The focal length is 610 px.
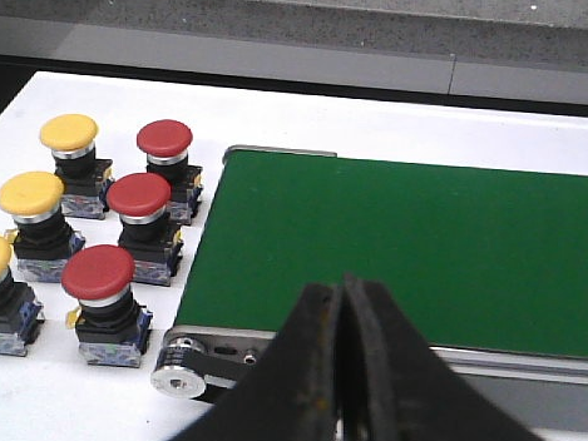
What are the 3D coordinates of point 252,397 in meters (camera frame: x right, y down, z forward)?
(-0.005, 0.022, 0.078)

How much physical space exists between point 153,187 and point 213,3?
23.3 centimetres

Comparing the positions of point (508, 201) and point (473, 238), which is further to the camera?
point (508, 201)

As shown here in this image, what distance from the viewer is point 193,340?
0.327 m

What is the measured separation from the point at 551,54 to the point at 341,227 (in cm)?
29.7

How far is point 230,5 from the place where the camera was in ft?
1.804

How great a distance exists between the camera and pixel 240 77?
0.611 meters

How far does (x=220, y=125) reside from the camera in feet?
1.862

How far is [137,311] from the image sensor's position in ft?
1.257

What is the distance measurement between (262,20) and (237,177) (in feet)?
0.692

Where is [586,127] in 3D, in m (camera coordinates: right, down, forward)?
(0.278, -0.089, 0.566)

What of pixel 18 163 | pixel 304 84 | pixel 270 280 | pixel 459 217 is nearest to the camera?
pixel 270 280

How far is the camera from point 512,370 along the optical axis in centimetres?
32.4

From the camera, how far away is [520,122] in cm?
57.3

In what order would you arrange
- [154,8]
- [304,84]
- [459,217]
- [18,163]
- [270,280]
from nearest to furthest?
[270,280], [459,217], [18,163], [154,8], [304,84]

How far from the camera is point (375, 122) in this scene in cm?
57.3

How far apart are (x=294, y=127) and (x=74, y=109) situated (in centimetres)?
20.4

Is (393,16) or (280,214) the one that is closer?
(280,214)

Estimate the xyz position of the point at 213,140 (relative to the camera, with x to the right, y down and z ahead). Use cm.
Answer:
(-7.1, -7.1, 55.1)

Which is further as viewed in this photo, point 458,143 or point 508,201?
point 458,143

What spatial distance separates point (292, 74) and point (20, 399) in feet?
1.197

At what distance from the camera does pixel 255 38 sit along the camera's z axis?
0.573 metres

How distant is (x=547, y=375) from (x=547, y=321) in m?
0.028
